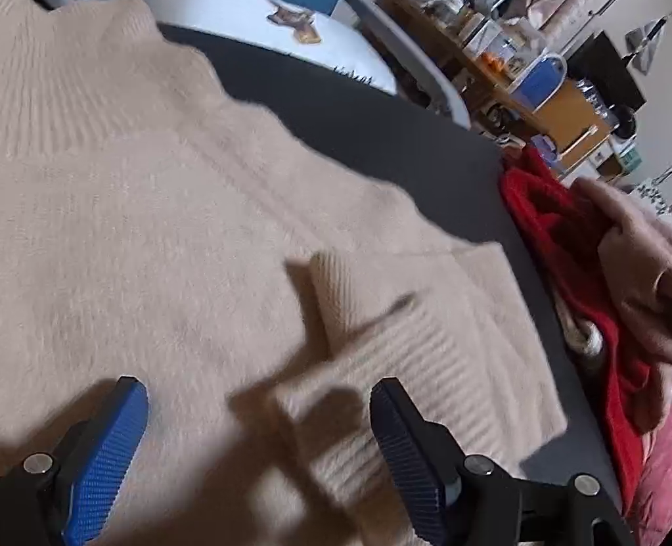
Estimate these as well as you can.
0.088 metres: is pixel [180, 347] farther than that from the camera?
yes
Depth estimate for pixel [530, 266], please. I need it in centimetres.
40.5
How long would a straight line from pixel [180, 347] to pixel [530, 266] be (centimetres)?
38.6
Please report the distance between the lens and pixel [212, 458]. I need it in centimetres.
11.3
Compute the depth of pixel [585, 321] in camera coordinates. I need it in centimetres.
36.8
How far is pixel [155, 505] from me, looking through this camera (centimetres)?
9.5
